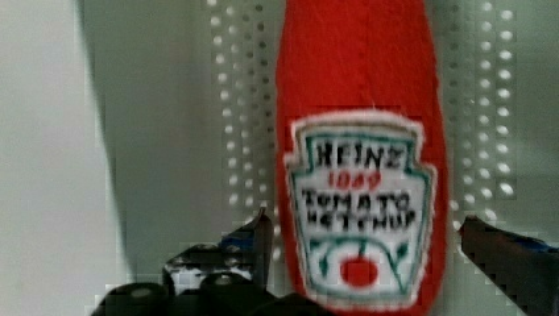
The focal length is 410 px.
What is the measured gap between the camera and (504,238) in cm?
14.2

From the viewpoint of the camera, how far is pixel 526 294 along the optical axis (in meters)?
0.128

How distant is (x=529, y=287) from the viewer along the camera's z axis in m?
0.126

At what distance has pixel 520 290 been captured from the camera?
132 millimetres
